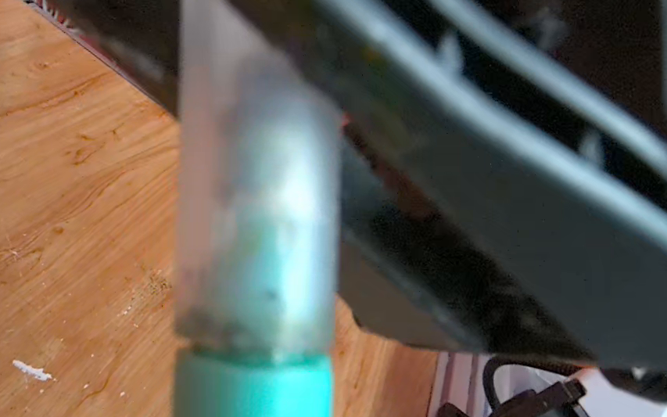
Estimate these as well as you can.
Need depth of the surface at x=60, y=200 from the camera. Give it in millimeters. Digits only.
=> 450
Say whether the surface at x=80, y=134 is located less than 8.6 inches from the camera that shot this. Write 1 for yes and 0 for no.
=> 0
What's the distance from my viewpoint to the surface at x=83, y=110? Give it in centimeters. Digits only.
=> 56.1
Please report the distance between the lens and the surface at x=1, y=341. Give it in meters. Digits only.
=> 0.330
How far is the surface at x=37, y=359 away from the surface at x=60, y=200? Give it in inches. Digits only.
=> 6.4
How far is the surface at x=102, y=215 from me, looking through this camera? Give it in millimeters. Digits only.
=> 468
